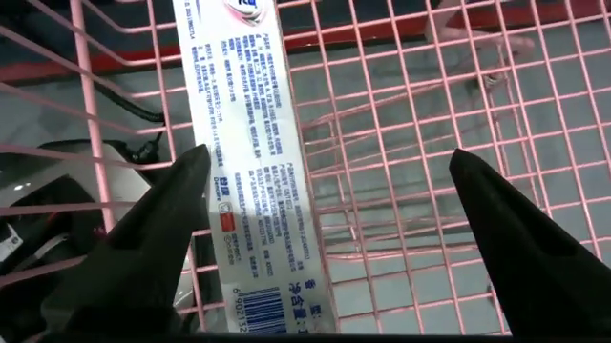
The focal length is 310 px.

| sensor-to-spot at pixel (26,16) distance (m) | 0.74 |
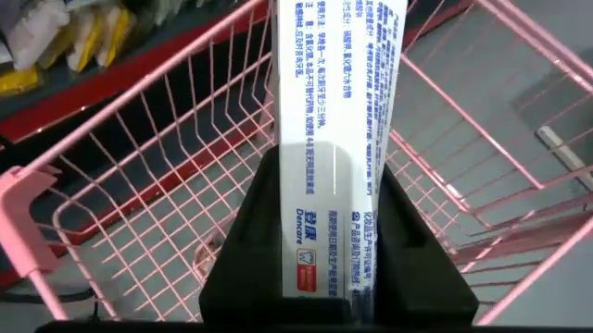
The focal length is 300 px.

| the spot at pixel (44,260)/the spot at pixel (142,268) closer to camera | spot at pixel (44,260) |
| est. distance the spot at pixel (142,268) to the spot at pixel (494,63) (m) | 1.52 |
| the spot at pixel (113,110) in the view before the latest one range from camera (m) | 0.77 |
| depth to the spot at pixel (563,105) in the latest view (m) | 1.22 |
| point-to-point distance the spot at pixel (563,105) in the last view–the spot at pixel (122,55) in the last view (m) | 1.56 |
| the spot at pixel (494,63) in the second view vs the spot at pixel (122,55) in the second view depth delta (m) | 0.72 |
